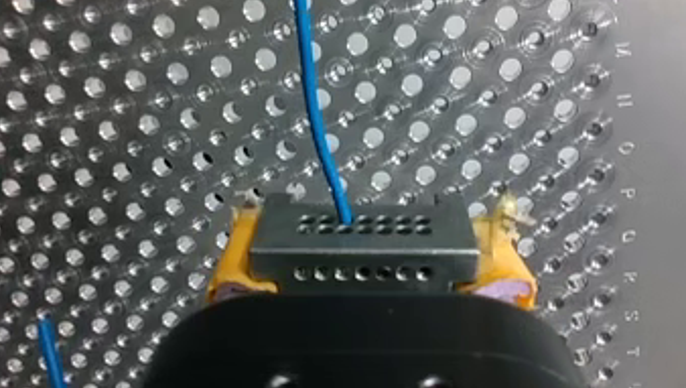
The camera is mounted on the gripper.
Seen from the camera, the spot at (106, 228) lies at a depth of 30 cm.
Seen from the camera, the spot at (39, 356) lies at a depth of 34 cm.
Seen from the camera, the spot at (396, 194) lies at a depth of 27 cm.
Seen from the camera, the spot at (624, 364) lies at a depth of 28 cm.
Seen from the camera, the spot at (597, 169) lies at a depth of 25 cm.
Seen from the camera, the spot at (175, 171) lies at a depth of 29 cm.
